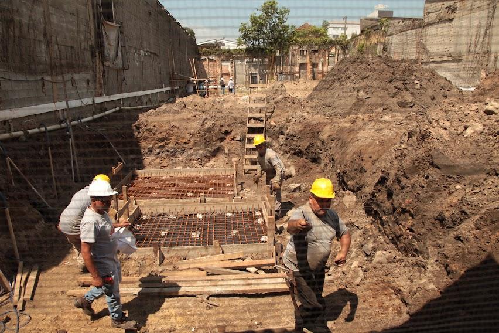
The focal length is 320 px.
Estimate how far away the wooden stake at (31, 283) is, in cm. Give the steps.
Edges: (35, 265), (26, 301)
True span: about 38.8 cm
Span in the image = sqrt((35 - 26)^2 + (301 - 265)^2) = 37 px
Depth = focal length * true span / span in the image = 320 * 38.8 / 37 = 335.6 cm
